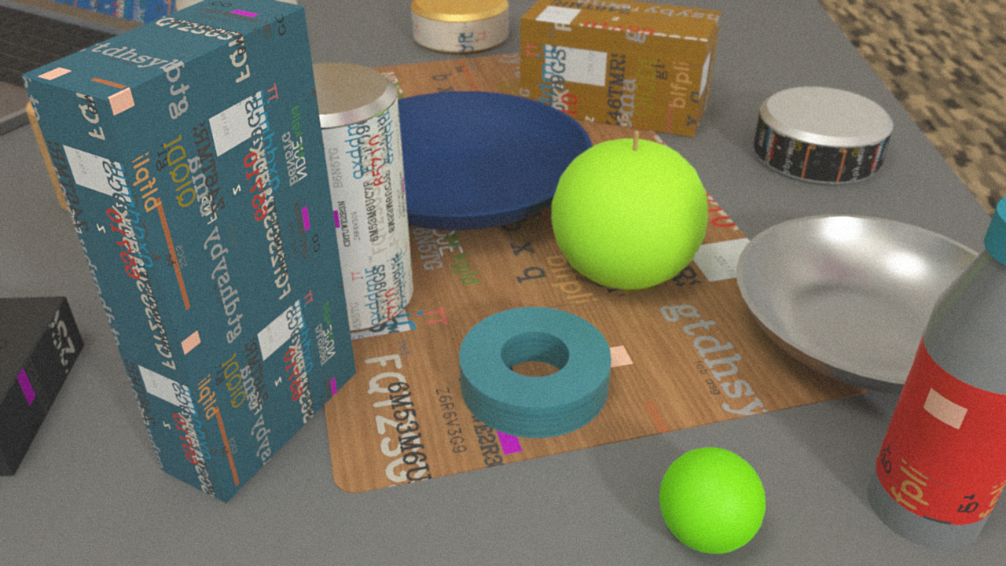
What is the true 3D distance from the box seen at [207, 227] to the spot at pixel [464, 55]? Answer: 48.4 centimetres.
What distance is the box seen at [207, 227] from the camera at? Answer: 30.1 centimetres.
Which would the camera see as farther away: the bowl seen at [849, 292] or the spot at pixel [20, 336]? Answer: The bowl seen at [849, 292].
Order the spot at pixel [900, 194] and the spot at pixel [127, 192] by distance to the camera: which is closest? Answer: The spot at pixel [127, 192].
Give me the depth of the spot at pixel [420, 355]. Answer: 43.1 centimetres.
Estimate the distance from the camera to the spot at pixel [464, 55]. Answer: 74.6 centimetres.
